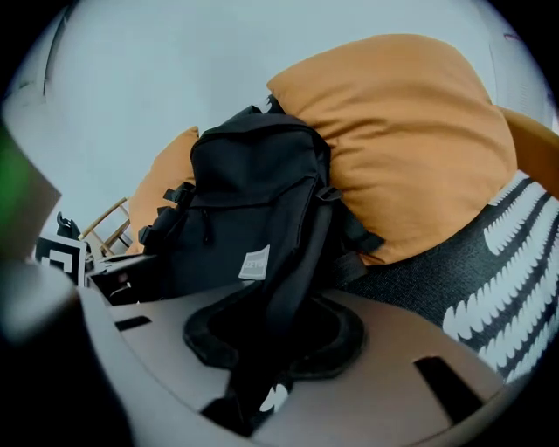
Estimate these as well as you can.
The range from the camera to the spot at (179, 202) is 7 in.
The spot at (205, 105) lies at roughly 11 in from the camera.
In this image, the spot at (178, 182) is behind the spot at (183, 200) by roughly 3 in.
In the real scene, the spot at (205, 105) and the spot at (183, 200) are separated by 13 in, point to point.
